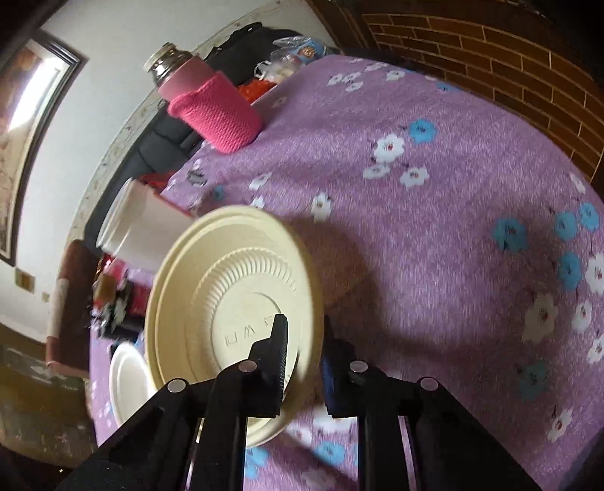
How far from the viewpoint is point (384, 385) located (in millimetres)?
66

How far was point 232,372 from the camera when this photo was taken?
0.240 ft

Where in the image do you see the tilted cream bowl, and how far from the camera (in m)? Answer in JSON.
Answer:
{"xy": [230, 302], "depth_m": 0.164}

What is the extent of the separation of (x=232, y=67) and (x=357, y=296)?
49.45 inches

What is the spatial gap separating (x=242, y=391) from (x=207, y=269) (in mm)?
120

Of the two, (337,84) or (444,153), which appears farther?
(337,84)

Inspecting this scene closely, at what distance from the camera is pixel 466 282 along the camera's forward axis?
0.100 m

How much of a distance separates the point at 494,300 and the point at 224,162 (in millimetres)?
327

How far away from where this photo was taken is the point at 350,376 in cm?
7.3

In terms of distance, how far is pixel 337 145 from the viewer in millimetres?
185

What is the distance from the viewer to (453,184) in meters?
0.117

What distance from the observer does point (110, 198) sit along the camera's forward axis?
1.014m

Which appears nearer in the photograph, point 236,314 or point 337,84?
point 236,314

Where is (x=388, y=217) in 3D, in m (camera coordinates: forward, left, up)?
(0.137, -0.057, 0.027)

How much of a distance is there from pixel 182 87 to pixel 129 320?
274 mm

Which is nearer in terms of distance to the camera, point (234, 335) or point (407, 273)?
point (407, 273)

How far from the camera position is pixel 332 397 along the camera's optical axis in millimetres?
70

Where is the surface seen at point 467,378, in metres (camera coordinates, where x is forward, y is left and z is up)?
(0.083, -0.086, -0.060)

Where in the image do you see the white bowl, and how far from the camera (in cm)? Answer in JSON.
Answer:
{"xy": [126, 382], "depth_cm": 17.5}
